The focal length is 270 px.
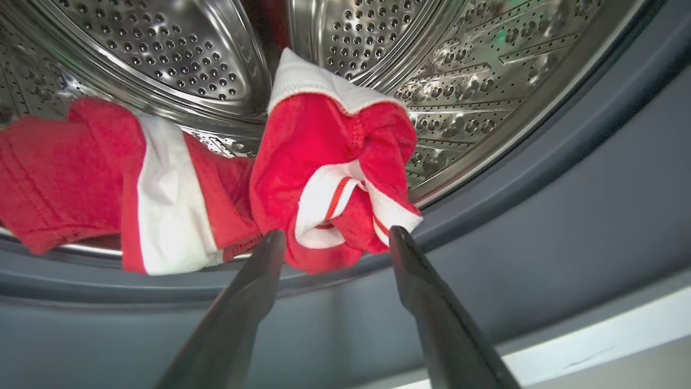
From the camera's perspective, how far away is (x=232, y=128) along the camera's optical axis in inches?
14.81

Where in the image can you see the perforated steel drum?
[189, 48]

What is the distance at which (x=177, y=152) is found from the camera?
12.4cm

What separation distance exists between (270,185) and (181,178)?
0.045 m

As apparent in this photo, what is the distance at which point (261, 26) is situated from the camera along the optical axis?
0.978 ft

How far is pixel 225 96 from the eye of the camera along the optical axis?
358mm

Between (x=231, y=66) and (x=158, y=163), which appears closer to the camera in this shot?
(x=158, y=163)

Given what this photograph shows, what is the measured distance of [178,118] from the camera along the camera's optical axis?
0.354m

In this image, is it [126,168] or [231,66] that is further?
[231,66]

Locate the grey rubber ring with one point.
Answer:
[540,216]

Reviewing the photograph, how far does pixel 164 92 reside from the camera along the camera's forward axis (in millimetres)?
340

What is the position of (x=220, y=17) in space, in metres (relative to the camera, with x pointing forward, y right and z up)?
(0.288, -0.139, 0.194)

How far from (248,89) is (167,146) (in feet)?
0.856

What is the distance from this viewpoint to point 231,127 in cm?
37.6

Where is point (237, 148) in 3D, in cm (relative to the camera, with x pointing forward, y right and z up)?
(37.0, -15.0, 5.7)

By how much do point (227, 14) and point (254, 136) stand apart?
0.152 m

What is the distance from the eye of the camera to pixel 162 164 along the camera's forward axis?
0.121 meters

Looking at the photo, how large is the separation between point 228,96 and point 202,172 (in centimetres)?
27.9

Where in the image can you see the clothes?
[324, 162]
